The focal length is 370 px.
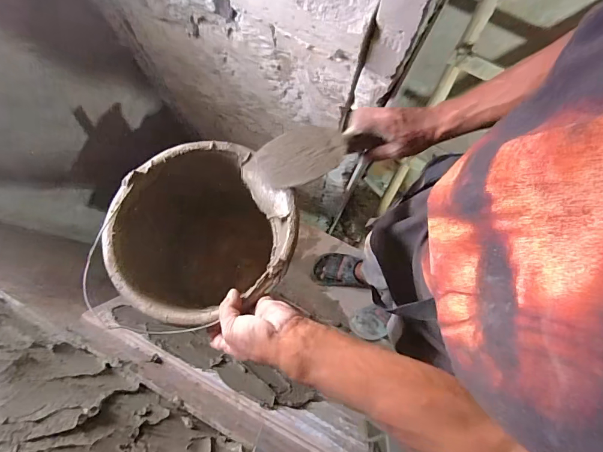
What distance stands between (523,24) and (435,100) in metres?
0.41

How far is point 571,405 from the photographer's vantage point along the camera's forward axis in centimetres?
20.7

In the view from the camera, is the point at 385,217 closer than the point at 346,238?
Yes

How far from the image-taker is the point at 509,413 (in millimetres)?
256

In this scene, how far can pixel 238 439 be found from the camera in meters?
0.58

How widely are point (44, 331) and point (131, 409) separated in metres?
0.21

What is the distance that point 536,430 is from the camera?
228 mm

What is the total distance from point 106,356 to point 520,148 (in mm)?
670

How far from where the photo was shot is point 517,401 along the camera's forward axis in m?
0.25

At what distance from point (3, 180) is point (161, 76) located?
0.57m

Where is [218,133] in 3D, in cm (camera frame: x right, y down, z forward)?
(-32.1, -35.5, 143.0)

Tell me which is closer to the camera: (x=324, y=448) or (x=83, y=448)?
(x=83, y=448)

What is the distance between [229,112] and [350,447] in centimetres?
100.0

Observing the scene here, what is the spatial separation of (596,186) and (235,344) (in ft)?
1.06

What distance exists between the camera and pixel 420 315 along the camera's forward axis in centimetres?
42.2

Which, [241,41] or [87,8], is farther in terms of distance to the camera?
[87,8]

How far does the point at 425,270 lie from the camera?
1.465ft

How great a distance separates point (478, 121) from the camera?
0.48 m

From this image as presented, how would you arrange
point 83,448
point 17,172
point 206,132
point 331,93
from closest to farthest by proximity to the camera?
point 83,448 < point 331,93 < point 17,172 < point 206,132

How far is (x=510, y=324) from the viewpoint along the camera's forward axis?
10.29 inches

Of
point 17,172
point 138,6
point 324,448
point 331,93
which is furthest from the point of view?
point 17,172

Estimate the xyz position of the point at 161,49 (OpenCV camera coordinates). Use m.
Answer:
(-0.402, -0.507, 1.068)

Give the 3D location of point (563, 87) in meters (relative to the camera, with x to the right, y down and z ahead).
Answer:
(0.172, -0.091, 0.243)
